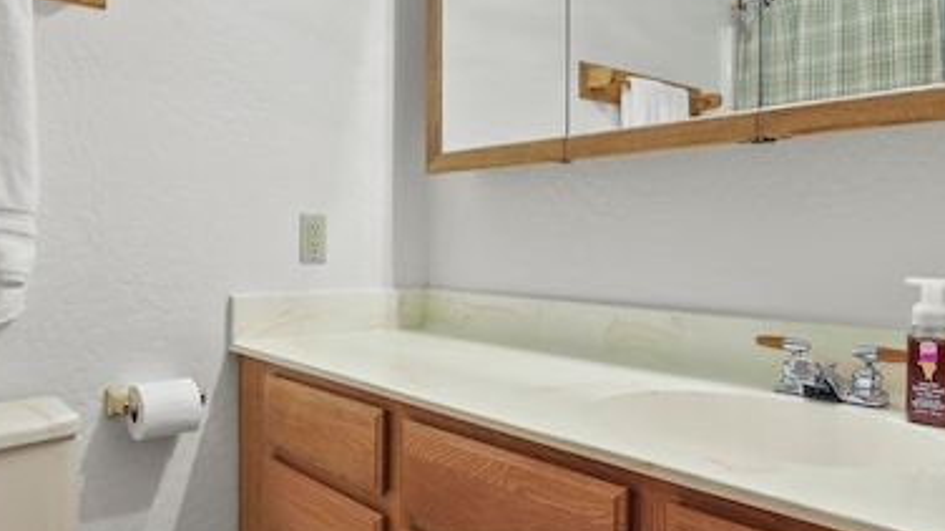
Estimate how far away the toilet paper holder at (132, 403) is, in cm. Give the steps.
Opposite edges: (102, 405), (206, 396)
Actual span ≈ 20.4 cm
Span in the image = sqrt((206 - 102)^2 + (405 - 396)^2) = 104 px
Focal length ≈ 750 px
Distance = focal length * actual span / span in the image = 750 * 20.4 / 104 = 147.1 cm
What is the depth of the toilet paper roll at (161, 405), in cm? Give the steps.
Opposite edges: (128, 409), (205, 409)
Actual span ≈ 14.9 cm
Span in the image = 205 - 128 = 77 px
Distance = focal length * actual span / span in the image = 750 * 14.9 / 77 = 145.1 cm
